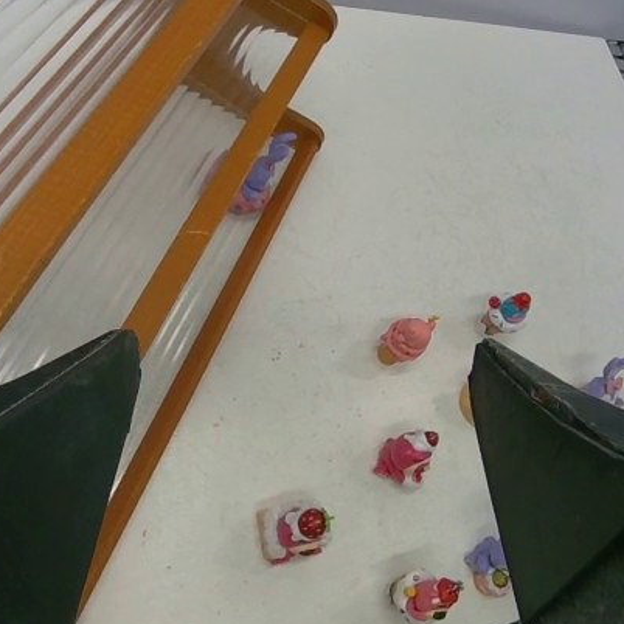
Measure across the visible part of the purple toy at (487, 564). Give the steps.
True span: about 4.8 cm
Opposite edges: (479, 544), (501, 595)
Span in the image = sqrt((501 - 479)^2 + (595 - 544)^2) = 56 px
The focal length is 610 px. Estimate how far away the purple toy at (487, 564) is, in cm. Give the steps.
Distance from the camera = focal length * true span / span in the image = 610 * 4.8 / 56 = 52.3 cm
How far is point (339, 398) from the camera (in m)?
0.555
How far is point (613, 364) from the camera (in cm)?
66.5
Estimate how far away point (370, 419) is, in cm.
55.8
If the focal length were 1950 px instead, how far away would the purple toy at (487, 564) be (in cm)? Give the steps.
Distance from the camera = focal length * true span / span in the image = 1950 * 4.8 / 56 = 167.1 cm
